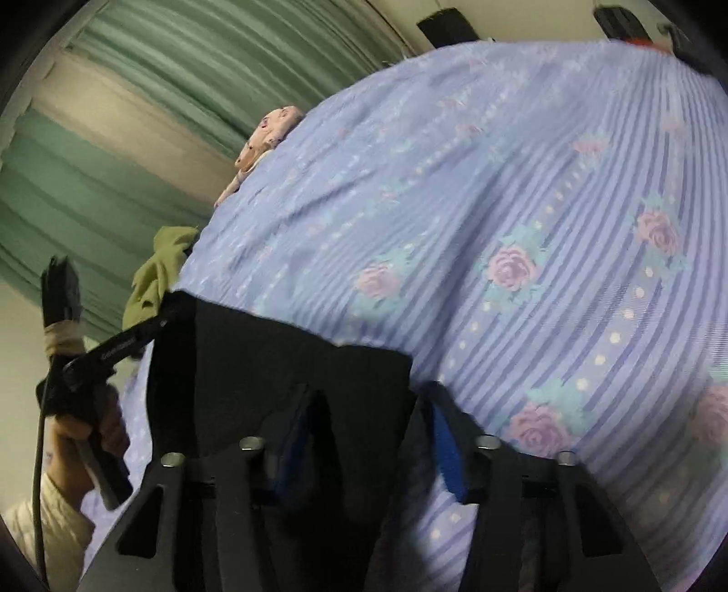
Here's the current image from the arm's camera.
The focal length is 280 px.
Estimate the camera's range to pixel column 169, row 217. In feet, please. About 4.6 feet from the camera.
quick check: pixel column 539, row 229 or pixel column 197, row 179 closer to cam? It's pixel column 539, row 229.
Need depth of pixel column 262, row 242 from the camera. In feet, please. The camera is 0.8 feet from pixel column 262, row 242.
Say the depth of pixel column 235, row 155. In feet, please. The depth is 4.6 feet.
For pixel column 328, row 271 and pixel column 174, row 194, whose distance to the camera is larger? Pixel column 174, row 194 is more distant.
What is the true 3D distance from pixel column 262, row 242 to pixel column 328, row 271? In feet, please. About 0.4 feet apart.
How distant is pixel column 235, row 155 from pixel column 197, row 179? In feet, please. About 0.9 feet, straight-line.
